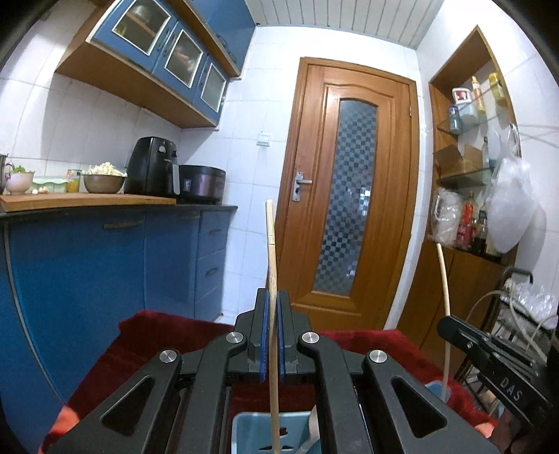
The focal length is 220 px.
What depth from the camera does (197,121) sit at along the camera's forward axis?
46.68 inches

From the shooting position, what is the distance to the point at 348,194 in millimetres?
1233

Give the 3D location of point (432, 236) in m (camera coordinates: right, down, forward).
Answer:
(0.864, -0.013, 0.960)

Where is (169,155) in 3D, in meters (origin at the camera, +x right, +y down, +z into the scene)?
(-0.490, -0.391, 0.866)

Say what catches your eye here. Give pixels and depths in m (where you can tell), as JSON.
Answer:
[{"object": "wooden door", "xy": [353, 195], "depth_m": 1.229}, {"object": "light blue utensil basket", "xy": [241, 429]}, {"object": "air fryer", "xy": [153, 171], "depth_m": 0.799}, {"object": "wooden chopstick", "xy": [271, 265]}, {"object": "counter", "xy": [104, 244], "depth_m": 0.440}]

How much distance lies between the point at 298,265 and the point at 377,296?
570 millimetres

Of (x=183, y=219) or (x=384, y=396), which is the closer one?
(x=384, y=396)

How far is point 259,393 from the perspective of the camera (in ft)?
0.75

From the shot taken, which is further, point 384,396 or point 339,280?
point 339,280

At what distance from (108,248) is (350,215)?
3.995 feet

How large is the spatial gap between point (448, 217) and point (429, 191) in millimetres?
266

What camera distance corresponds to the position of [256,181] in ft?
4.29

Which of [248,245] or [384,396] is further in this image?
[248,245]

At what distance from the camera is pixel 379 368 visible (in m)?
0.06

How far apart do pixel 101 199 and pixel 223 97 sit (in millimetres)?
1211

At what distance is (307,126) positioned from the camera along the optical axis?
1.21 meters

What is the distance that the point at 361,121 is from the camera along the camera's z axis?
114.9 centimetres

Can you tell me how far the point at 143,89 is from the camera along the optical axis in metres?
0.68
